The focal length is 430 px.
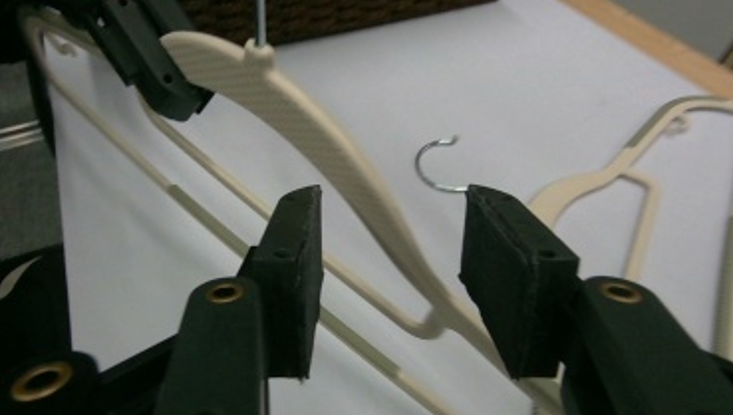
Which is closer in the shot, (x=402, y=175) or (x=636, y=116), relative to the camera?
(x=402, y=175)

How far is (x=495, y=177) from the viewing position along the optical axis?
297 mm

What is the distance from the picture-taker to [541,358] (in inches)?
3.16

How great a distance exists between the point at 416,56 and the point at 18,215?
117.9cm

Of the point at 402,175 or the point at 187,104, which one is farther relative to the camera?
the point at 402,175

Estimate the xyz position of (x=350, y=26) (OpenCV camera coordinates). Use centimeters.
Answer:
(-1.5, -16.7, 39.3)

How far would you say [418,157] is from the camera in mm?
304

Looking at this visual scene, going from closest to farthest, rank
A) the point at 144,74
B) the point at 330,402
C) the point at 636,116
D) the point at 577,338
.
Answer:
the point at 577,338, the point at 144,74, the point at 330,402, the point at 636,116

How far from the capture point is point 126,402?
0.213 ft

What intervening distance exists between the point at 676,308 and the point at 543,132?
14.8cm

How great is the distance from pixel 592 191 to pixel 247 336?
0.951 feet

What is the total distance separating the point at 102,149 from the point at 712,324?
15.30 inches

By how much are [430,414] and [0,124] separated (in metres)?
1.613

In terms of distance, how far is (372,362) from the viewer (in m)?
0.215

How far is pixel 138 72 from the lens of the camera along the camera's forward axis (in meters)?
0.149

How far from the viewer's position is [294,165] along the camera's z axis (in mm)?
294

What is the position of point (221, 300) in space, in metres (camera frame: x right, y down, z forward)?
(-0.023, 0.015, 0.069)

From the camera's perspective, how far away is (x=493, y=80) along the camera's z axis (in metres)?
0.368

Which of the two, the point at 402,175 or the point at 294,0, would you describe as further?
the point at 294,0

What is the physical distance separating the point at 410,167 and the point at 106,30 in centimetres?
19.7

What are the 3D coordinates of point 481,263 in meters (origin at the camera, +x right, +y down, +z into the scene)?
(0.026, 0.012, 0.097)

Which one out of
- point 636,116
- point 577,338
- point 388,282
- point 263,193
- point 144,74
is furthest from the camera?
point 636,116

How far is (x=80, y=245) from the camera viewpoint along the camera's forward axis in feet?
0.804
